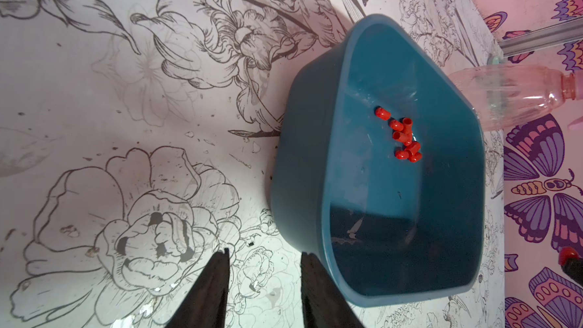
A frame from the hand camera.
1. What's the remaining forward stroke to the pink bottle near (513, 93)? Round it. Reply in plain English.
Close to 20 cm.
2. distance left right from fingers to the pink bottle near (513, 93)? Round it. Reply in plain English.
30 cm to the right, approximately.
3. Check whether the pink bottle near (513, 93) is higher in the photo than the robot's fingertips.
Yes.
